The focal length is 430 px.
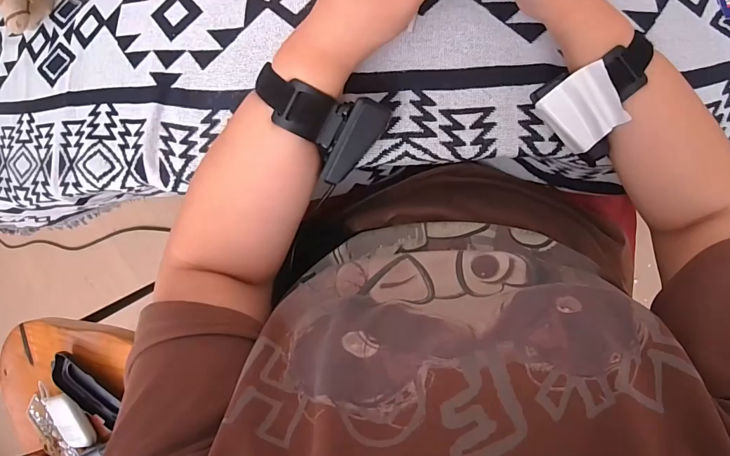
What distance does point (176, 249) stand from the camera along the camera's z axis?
328 millimetres

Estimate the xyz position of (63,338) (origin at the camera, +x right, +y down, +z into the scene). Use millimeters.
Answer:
(-381, 154, 434)

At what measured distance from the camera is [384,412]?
0.225 metres

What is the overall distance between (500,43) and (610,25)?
4.02 inches

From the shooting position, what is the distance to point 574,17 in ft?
0.813

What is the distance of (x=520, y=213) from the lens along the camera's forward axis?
0.388 metres

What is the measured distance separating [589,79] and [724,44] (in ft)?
0.672

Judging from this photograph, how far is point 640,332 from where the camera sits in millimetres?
222

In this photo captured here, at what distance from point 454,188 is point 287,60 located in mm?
213

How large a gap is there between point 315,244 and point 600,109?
277 millimetres

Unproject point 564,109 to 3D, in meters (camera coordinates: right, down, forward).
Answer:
(0.143, -0.083, 0.277)

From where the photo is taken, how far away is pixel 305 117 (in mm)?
292

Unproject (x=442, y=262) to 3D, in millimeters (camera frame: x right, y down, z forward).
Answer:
(59, 27, 327)

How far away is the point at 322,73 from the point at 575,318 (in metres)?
0.234

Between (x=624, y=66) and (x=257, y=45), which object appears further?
(x=257, y=45)

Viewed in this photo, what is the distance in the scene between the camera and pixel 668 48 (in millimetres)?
295

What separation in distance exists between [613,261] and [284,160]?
1.129ft

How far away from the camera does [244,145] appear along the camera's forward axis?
296 mm

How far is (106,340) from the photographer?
424mm
